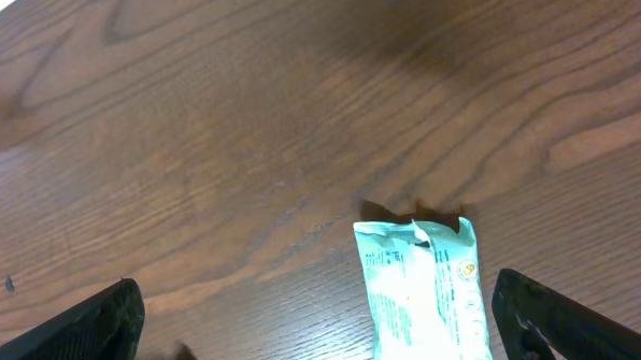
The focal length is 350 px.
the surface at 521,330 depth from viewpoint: 8.0 centimeters
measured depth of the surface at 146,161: 30.0 centimeters
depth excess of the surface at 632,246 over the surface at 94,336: 14.3 centimeters
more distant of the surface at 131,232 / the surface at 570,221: The surface at 131,232
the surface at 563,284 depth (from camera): 22.5 centimeters
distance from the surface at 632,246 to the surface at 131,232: 36.7 centimeters
